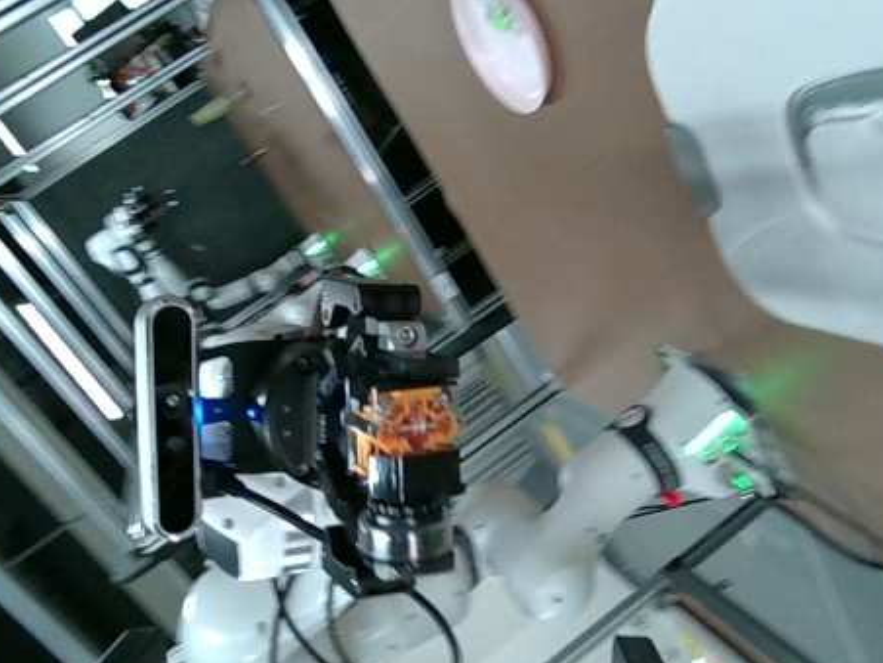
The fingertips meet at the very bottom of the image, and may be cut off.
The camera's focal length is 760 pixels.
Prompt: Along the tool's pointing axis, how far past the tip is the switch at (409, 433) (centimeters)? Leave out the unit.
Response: 8.7

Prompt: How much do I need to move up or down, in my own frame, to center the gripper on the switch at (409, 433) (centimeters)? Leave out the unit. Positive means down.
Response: -3.2

